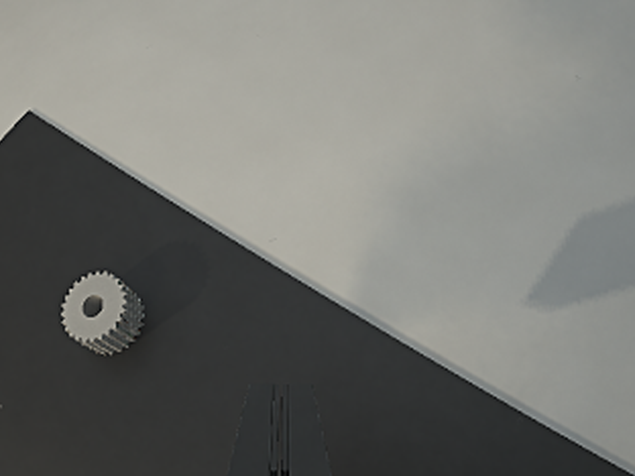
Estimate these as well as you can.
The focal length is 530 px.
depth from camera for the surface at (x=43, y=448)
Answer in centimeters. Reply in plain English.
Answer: Close to 19.3cm.
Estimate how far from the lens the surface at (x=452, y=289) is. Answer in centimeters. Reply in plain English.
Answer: Somewhere near 20.3cm.
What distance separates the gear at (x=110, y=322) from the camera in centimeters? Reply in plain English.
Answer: It's roughly 19.8cm from the lens.
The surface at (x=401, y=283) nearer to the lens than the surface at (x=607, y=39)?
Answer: Yes.
